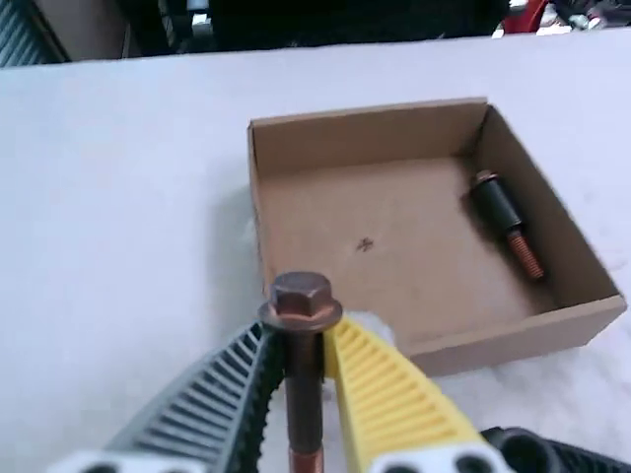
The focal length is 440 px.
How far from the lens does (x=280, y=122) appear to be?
263 millimetres

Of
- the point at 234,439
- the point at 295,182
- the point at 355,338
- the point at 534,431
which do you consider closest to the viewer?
the point at 234,439

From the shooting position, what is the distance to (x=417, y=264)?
25.6 cm

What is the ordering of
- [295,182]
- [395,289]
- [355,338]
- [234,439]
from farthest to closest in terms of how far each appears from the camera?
[295,182] → [395,289] → [355,338] → [234,439]

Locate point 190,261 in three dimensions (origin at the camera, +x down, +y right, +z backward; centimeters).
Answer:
(1.4, -7.3, -25.9)

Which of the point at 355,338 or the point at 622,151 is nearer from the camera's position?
the point at 355,338

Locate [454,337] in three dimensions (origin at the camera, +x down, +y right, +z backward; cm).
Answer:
(4.2, 5.9, -19.0)

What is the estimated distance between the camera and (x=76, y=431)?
202 millimetres

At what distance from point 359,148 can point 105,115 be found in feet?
0.648

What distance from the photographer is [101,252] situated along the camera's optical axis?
10.35 inches

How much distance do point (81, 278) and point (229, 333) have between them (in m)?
0.094

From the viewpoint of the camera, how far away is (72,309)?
0.240 meters

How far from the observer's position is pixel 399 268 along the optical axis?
0.255 metres

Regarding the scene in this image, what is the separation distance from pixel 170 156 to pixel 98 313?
0.405 ft

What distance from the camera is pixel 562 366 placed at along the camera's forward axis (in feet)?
0.723

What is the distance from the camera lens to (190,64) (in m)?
0.383

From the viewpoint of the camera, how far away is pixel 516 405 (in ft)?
0.686

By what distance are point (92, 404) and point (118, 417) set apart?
0.050 feet

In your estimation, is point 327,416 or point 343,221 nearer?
point 327,416

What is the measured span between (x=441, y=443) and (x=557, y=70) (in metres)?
0.393

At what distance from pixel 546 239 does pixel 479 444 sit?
200mm

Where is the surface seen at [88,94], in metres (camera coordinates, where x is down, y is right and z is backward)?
(-0.115, -0.182, -0.357)
